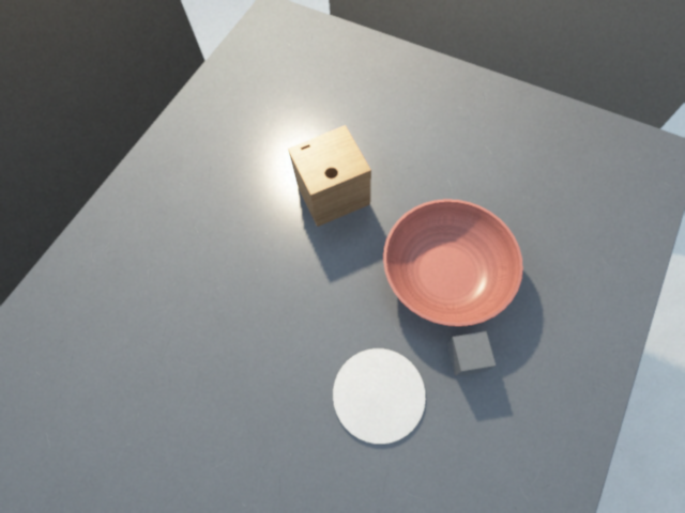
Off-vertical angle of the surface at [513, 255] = 28 deg
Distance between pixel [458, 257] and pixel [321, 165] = 199 mm
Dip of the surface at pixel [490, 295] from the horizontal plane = 45 deg
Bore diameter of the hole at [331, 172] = 16 mm
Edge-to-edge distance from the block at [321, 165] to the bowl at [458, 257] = 55 mm
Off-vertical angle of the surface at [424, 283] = 87 deg
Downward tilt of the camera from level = 67 deg
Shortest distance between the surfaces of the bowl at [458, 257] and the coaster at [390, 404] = 52 mm
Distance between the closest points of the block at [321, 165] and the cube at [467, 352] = 202 mm
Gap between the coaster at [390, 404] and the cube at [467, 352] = 37 mm
